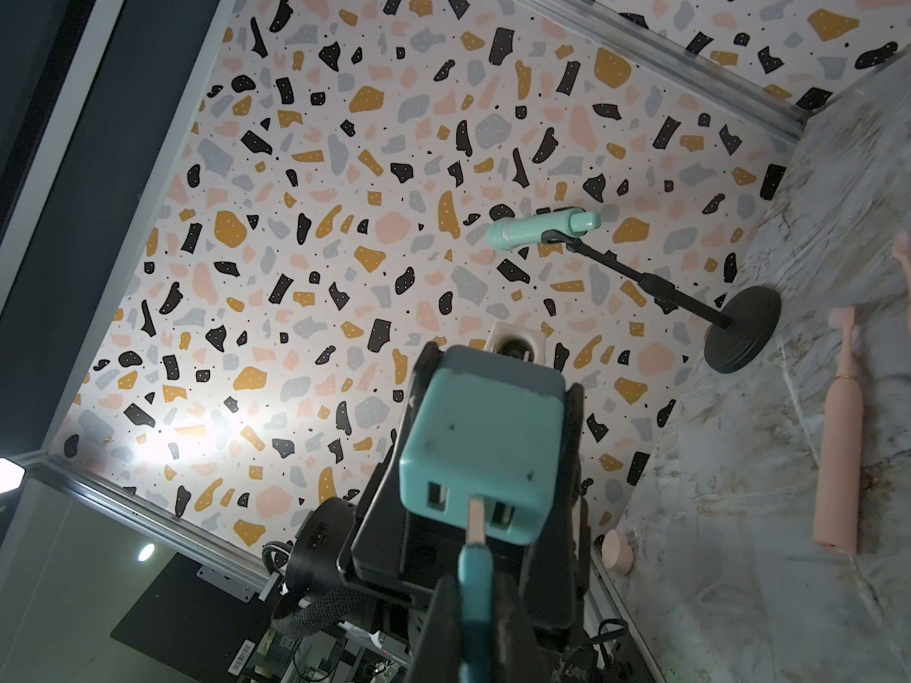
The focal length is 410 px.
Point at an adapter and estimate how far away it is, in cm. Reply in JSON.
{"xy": [481, 455], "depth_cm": 10.3}
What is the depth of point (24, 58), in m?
1.402
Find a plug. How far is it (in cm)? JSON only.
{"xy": [476, 525], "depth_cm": 9.7}
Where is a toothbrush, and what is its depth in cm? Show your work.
Position in the image: (838, 444)
Opposite edges: (834, 549), (847, 307)
Apparent size = √((847 - 834)² + (549 - 307)²) = 242 px
True size ≈ 20.6 cm
Distance from the camera = focal length · true size / apparent size = 410 · 20.6 / 242 = 34.9 cm
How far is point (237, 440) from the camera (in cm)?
72.8
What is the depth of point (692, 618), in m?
0.413
